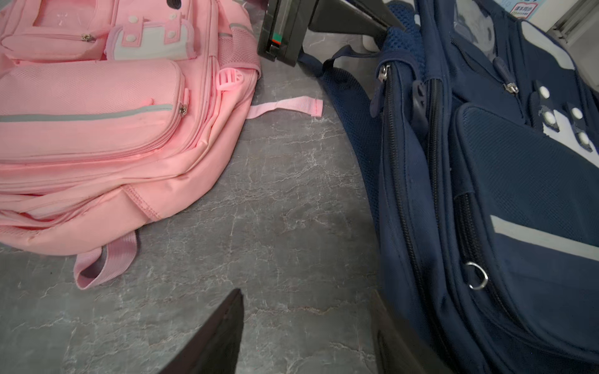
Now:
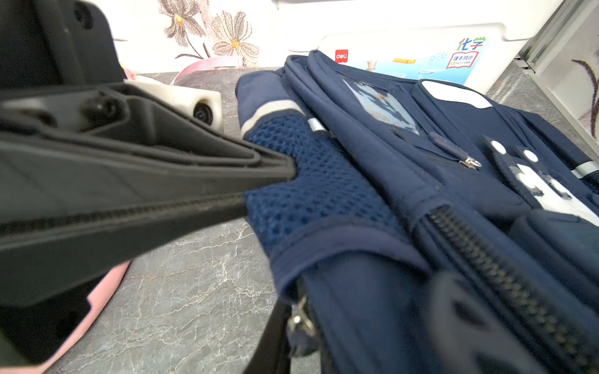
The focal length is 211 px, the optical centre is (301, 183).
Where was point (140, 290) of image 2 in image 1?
[246, 166]
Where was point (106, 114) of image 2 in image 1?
moved
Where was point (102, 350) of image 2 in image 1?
[226, 200]
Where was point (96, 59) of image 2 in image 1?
out of view
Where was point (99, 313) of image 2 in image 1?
[217, 178]
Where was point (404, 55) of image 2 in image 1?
out of view
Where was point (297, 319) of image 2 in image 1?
moved
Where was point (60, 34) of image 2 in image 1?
out of view
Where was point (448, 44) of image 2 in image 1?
out of view
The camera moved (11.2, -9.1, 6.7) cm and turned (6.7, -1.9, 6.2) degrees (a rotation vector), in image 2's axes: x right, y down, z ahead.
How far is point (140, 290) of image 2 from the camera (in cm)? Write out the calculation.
Same point in image 1: (246, 166)
Lens distortion: small, but non-square pixels can throw off triangulation
Estimated depth ≈ 23.3 cm
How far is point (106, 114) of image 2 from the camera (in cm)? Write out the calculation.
Same point in image 1: it moved, so can't triangulate
Estimated depth ≈ 7.2 cm
